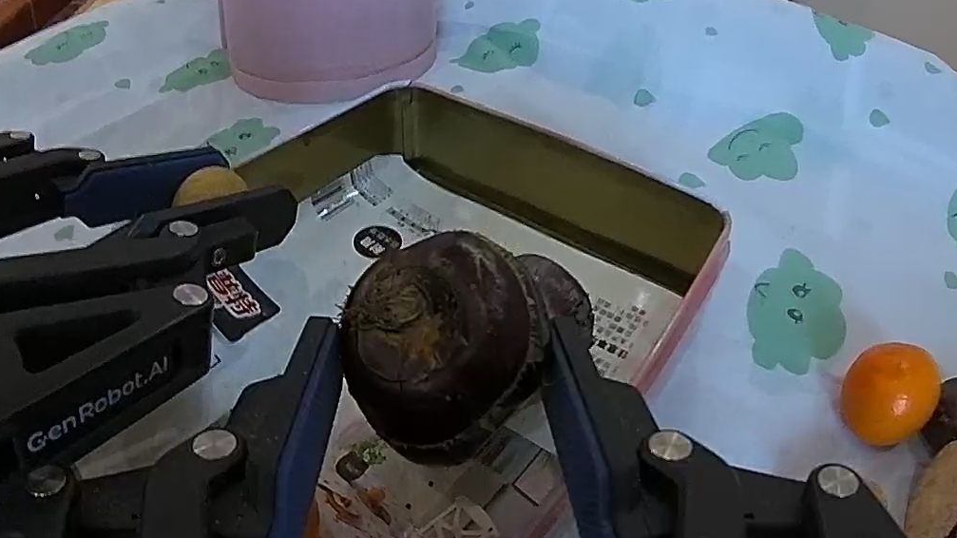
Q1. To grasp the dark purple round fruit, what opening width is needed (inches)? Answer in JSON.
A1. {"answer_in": 1.6}

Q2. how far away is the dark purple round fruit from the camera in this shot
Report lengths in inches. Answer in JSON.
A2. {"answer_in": 3.9}

